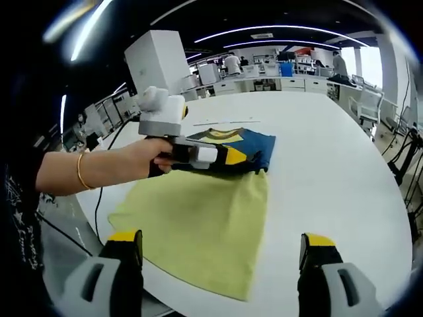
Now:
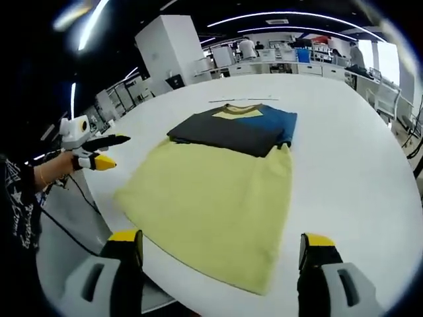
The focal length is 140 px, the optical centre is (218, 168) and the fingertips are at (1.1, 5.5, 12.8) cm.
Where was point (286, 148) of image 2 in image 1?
[263, 173]
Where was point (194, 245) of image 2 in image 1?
[183, 260]
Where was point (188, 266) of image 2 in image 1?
[178, 279]
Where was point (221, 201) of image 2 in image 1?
[205, 222]
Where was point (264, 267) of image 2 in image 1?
[244, 278]
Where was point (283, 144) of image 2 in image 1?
[260, 170]
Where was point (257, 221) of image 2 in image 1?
[237, 239]
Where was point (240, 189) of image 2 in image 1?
[222, 212]
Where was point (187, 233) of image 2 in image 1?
[176, 250]
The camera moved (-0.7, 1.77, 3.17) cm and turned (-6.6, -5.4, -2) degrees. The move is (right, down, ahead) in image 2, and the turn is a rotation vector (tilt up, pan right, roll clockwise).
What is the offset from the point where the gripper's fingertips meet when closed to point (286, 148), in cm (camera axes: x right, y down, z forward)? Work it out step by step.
Same point in image 1: (263, 173)
Lens distortion: too large to triangulate
Depth ≈ 23.1 cm
Right of the camera ≈ 12.3 cm
Down from the camera ≈ -3.7 cm
From the fingertips = (right, down, depth) - fingertips = (12.3, -3.7, 23.1) - (1.1, 5.5, 12.8) = (11.2, -9.2, 10.3) cm
Is that point where the fingertips would close? no
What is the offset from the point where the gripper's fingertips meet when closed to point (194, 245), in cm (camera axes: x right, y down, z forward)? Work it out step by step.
Same point in image 1: (183, 260)
Lens distortion: too large to triangulate
Depth ≈ 16.3 cm
Right of the camera ≈ -3.2 cm
Down from the camera ≈ 10.2 cm
From the fingertips = (right, down, depth) - fingertips = (-3.2, 10.2, 16.3) - (1.1, 5.5, 12.8) = (-4.3, 4.7, 3.5) cm
Is that point where the fingertips would close? no
